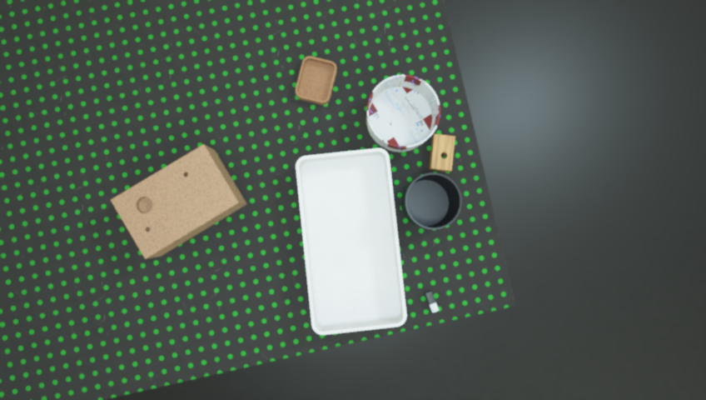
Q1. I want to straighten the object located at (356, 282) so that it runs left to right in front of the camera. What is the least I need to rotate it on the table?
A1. About 84°.

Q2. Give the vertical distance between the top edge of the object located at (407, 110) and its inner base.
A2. About 0.056 meters.

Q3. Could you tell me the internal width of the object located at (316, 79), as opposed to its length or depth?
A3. About 0.055 meters.

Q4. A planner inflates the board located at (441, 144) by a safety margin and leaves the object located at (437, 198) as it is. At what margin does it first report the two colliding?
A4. About 0.016 meters.

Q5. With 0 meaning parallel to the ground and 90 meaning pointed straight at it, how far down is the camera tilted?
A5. About 87°.

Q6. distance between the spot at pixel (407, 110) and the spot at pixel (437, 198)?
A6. About 0.168 meters.

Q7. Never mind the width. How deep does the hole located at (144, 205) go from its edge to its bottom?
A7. About 0.012 meters.

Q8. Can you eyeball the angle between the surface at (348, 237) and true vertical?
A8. About 90°.

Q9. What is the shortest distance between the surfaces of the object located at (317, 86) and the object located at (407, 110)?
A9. About 0.070 meters.

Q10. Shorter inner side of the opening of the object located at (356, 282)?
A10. About 0.149 meters.

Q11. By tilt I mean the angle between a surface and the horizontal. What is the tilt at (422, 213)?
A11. About 0°.

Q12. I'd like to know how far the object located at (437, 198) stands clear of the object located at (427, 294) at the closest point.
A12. About 0.111 meters.

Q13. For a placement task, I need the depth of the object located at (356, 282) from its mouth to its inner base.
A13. About 0.043 meters.

